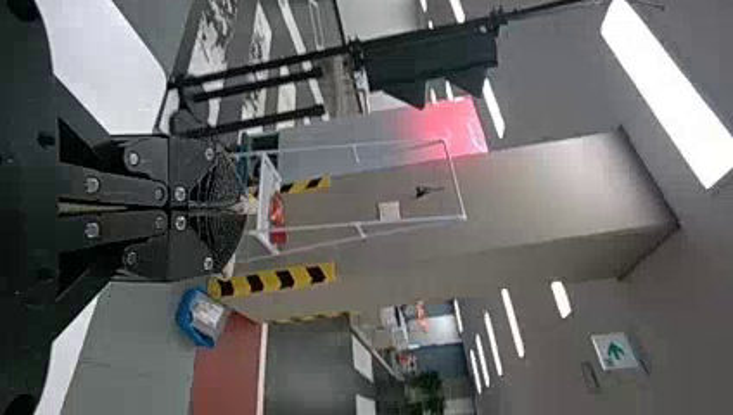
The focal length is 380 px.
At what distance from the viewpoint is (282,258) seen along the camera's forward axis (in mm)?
2258

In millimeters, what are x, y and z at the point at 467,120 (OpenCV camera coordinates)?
(705, -634, 2771)

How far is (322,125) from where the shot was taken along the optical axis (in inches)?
112.87

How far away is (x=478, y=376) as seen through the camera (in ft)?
36.238

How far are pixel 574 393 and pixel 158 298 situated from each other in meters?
4.022

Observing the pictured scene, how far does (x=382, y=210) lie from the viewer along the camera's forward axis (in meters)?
2.329

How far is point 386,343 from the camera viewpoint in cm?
817.5

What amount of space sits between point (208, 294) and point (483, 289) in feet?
5.970

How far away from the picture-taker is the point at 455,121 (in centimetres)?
276.6

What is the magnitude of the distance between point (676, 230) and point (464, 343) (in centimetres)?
1218.5

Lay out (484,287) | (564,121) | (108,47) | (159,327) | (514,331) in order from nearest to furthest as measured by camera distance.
(108,47) → (159,327) → (484,287) → (564,121) → (514,331)

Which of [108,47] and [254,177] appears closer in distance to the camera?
[108,47]

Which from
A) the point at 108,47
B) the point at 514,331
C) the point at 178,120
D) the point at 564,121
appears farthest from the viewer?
the point at 514,331

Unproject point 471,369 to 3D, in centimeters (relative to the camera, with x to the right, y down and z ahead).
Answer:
(329.2, 543.6, 1243.9)

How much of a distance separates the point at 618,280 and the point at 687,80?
153.6 centimetres

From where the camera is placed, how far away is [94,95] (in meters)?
0.612

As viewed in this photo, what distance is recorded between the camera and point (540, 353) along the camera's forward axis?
4.878 m

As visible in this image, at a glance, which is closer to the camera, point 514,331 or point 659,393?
point 659,393

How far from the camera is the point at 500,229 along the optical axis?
7.025ft

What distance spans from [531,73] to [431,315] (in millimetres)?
12004

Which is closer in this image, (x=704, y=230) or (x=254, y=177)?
(x=704, y=230)

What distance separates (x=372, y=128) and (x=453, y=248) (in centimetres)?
113.8

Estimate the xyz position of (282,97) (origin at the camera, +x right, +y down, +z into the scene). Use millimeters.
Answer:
(-1094, -1324, 4583)
